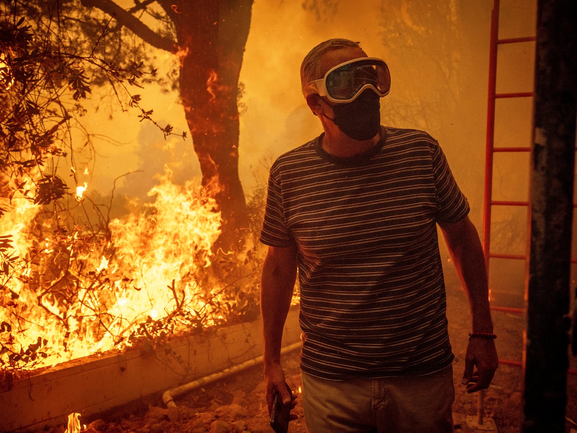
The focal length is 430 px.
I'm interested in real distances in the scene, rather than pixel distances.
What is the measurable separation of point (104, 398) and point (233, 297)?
2144mm

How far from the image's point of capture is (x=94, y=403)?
4297 mm

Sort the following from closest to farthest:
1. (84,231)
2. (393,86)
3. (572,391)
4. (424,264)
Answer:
(424,264) → (572,391) → (84,231) → (393,86)

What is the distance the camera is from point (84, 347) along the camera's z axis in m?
4.83

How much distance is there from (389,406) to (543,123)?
1.58m

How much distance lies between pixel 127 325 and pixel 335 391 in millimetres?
3983

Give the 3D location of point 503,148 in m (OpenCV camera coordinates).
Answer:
(2.08, -0.65, 4.10)

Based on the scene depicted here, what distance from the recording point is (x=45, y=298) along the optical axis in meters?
4.87

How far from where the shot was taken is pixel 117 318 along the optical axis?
516 centimetres

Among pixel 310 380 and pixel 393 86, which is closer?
pixel 310 380

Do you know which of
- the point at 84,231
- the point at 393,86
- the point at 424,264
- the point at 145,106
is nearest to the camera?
the point at 424,264

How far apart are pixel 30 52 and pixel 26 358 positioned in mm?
3773

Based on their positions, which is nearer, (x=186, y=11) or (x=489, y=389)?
(x=489, y=389)

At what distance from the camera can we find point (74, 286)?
5.06 m

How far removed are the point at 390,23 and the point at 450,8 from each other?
5.13 feet

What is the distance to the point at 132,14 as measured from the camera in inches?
276

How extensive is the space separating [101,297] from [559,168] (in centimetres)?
539

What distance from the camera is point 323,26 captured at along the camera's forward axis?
9748 mm

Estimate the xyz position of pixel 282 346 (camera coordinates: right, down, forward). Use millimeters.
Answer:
(-92, 1827, 5992)

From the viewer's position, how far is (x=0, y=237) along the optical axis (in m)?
3.69

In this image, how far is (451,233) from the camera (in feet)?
7.21

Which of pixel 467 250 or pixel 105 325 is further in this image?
pixel 105 325

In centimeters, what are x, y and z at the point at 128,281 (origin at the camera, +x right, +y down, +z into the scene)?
(-197, 80, 523)
